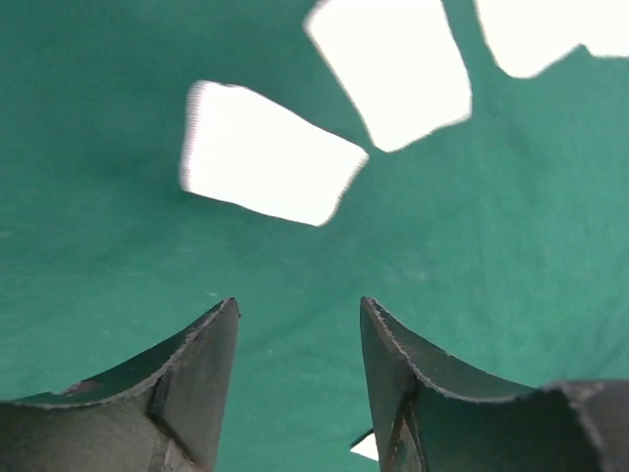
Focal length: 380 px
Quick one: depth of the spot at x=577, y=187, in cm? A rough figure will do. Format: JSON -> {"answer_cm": 23}
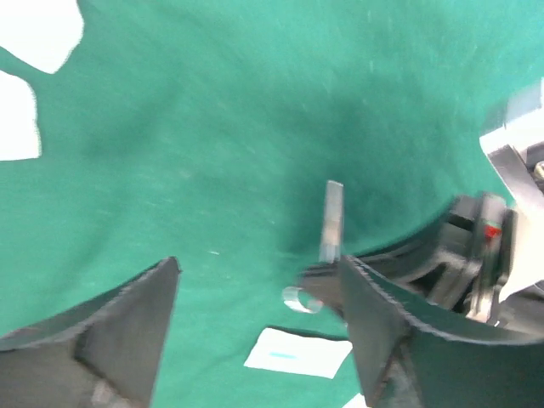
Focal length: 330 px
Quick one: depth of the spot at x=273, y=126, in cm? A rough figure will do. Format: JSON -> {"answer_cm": 22}
